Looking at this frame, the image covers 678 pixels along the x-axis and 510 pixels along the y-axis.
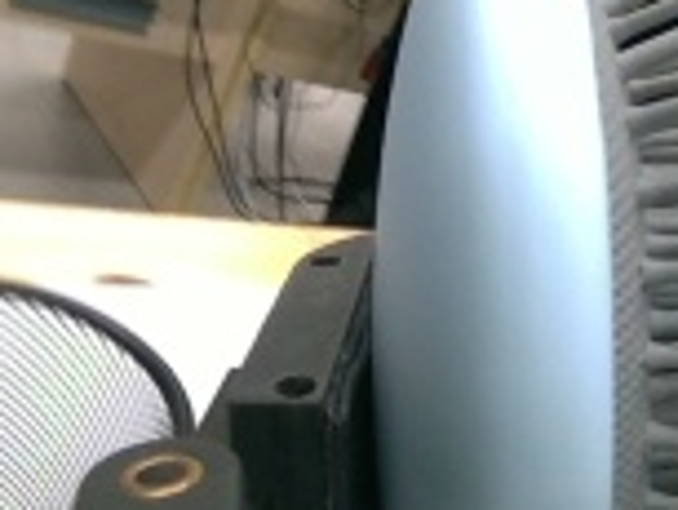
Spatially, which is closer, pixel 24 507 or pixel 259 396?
pixel 259 396

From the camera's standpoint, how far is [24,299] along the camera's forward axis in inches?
9.95

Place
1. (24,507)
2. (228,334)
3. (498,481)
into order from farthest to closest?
(228,334) → (24,507) → (498,481)

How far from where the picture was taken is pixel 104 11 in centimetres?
151.5

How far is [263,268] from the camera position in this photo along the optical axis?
550 mm

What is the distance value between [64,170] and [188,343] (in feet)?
4.793

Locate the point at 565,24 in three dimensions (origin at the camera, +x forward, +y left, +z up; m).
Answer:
(0.077, -0.018, 0.019)

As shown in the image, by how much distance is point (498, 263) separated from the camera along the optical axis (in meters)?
0.069

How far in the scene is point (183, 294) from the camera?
0.470 m

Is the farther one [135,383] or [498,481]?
[135,383]

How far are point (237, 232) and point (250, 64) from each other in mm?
1134

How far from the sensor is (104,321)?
0.847 ft

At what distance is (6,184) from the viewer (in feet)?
5.611

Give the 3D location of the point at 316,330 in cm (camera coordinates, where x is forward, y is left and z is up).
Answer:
(9.1, 0.2, -0.7)

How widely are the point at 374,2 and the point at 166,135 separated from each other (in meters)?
0.443

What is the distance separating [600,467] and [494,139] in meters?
0.025

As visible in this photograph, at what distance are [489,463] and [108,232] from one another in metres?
0.476

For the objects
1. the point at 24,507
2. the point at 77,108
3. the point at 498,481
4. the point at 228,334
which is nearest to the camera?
the point at 498,481

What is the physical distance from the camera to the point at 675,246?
83 millimetres

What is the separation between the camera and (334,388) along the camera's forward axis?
82mm

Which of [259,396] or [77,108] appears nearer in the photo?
[259,396]

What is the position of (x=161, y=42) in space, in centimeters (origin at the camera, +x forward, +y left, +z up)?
(158.0, 27.3, 33.7)
